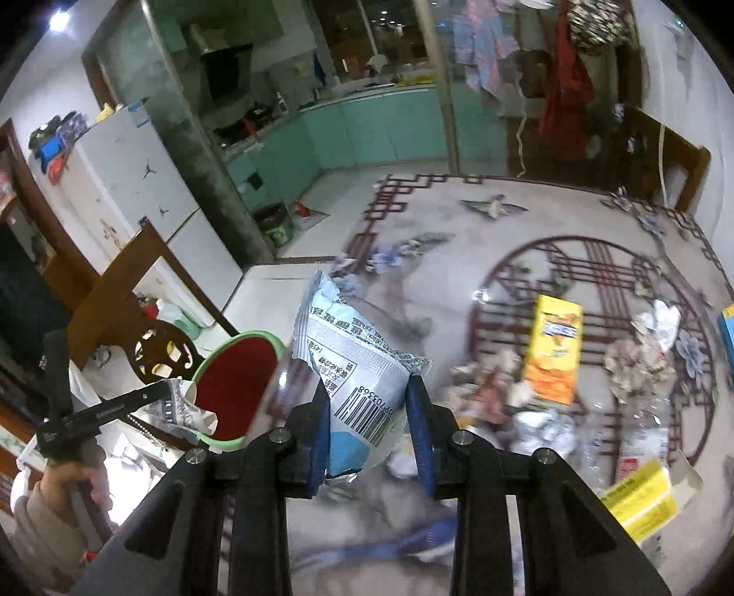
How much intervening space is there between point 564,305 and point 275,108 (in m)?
2.880

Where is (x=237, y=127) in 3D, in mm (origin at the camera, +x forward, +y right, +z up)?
(1831, -1096, 1537)

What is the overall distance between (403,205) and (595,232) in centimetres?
38.8

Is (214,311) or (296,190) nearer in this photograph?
(214,311)

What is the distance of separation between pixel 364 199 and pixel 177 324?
1.624 metres

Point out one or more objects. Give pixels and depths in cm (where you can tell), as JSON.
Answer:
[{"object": "patterned tabletop", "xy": [459, 239], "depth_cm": 44.4}, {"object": "yellow flat box", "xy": [642, 500]}]

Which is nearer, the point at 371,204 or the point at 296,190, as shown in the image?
the point at 371,204

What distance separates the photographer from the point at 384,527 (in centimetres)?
21.6

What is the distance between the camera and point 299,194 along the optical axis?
2396 mm

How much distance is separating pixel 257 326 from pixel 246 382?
3.165ft

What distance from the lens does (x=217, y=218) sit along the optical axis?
5.404ft

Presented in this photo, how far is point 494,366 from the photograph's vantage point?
247mm

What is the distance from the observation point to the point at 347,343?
0.390 ft

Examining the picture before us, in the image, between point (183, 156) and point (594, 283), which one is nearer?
point (594, 283)

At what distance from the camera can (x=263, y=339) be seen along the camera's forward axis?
52.4 cm

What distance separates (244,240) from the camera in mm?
1776

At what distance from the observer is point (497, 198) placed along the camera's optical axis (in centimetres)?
49.9

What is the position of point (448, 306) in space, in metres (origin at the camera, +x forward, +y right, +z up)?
(0.366, 0.107, 0.005)
